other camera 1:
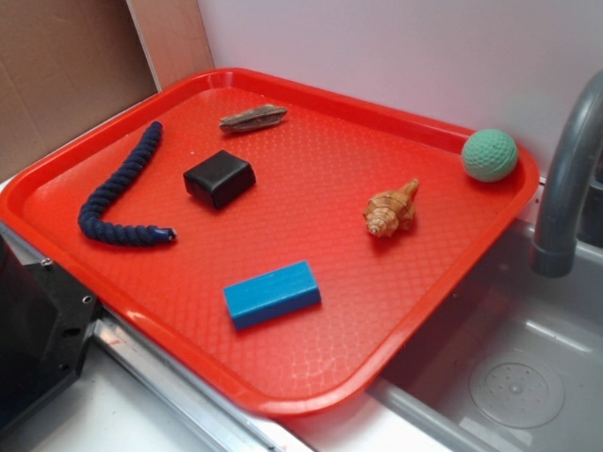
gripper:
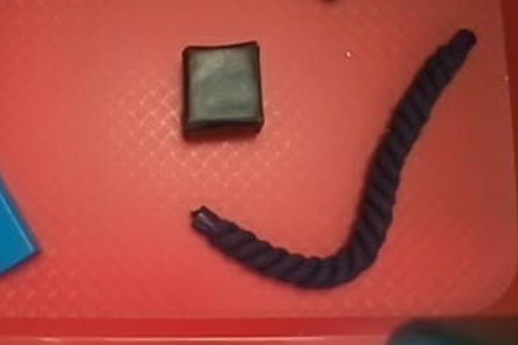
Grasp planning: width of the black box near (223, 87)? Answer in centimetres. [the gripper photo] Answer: About 4.2 cm
